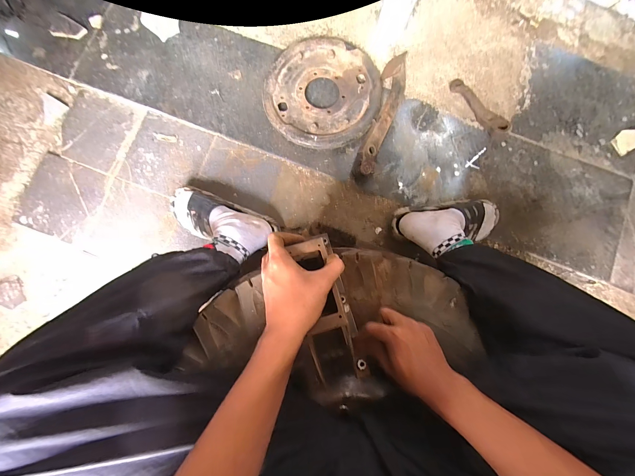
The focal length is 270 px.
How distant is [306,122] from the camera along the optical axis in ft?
2.19

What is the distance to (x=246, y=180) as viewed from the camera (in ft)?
2.23

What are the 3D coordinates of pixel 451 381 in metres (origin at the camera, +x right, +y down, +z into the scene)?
(0.175, 0.188, 0.351)

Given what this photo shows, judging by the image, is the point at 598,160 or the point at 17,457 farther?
the point at 598,160

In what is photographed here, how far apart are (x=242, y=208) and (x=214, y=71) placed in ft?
1.21

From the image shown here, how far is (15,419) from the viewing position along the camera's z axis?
0.844 feet

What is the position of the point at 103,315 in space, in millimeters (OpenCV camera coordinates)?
(-287, 104, 360)

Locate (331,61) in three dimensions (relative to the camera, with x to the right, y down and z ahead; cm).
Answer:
(3.5, -44.8, 68.0)

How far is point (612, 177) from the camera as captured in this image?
0.68 m

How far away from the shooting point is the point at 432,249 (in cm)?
55.4

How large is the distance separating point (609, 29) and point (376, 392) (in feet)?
3.58

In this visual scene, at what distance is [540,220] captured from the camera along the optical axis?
672 mm

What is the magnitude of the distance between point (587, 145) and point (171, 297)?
1017mm

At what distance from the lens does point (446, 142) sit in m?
0.69

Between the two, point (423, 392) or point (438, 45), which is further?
point (438, 45)

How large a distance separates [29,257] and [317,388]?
29.19 inches

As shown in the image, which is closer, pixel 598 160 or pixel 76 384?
pixel 76 384

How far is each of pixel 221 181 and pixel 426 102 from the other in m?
0.57

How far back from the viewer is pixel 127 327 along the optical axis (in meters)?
0.35

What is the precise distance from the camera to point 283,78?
67.5 centimetres

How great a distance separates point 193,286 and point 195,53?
607 millimetres
